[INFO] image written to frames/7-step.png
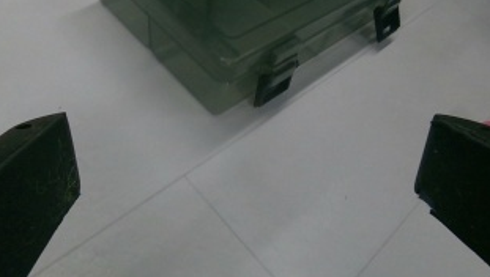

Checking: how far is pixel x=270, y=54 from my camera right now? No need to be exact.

18 centimeters.

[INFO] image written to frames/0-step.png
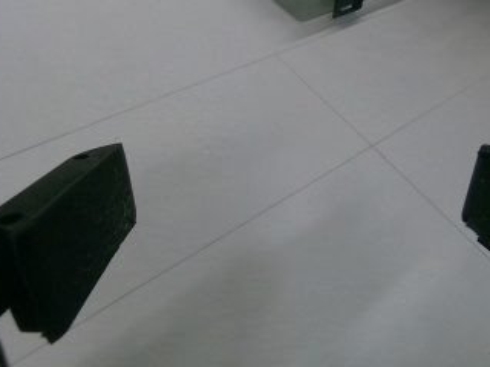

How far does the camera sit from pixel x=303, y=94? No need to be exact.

20 centimeters.

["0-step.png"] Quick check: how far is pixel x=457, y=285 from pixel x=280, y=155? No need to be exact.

10 centimeters.

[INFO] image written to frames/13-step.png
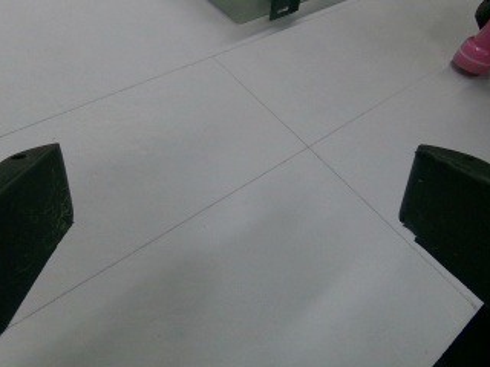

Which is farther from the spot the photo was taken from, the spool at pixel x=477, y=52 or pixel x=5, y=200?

The spool at pixel x=477, y=52.

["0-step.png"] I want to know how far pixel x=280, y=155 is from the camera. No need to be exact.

18 centimeters.

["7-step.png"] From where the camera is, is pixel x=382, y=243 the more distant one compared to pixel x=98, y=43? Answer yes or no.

No.

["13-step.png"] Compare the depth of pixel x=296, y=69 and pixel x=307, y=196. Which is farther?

Pixel x=296, y=69.

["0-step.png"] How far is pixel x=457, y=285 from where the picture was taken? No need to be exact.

14 centimeters.

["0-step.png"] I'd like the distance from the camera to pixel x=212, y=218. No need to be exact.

16 centimeters.

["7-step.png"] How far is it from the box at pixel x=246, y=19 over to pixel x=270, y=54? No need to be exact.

2 centimeters.

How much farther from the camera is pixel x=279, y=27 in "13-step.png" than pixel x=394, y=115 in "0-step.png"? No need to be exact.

6 centimeters.

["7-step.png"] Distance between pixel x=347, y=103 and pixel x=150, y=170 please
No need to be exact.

13 centimeters.

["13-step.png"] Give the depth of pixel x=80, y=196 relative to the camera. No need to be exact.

15 centimeters.

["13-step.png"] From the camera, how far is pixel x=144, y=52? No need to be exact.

22 centimeters.

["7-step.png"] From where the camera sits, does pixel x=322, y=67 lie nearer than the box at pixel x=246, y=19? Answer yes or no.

No.

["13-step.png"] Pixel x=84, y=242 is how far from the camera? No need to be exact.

14 centimeters.

